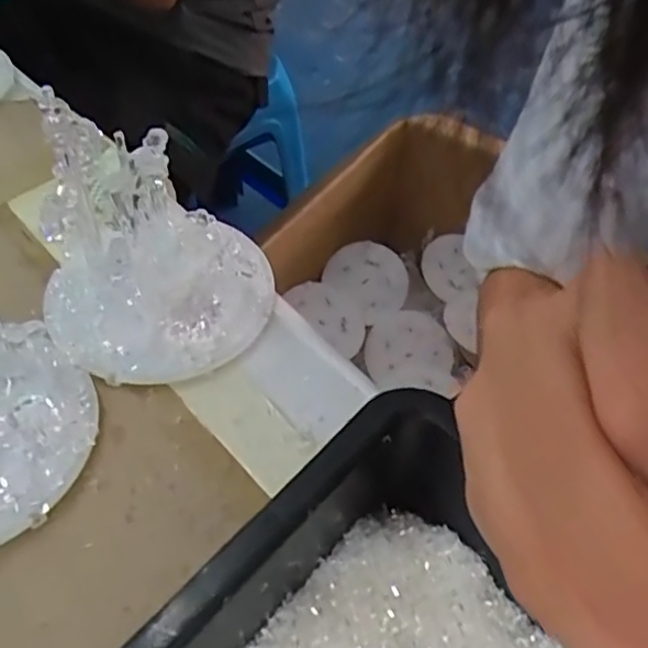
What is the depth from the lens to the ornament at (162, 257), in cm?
34.5
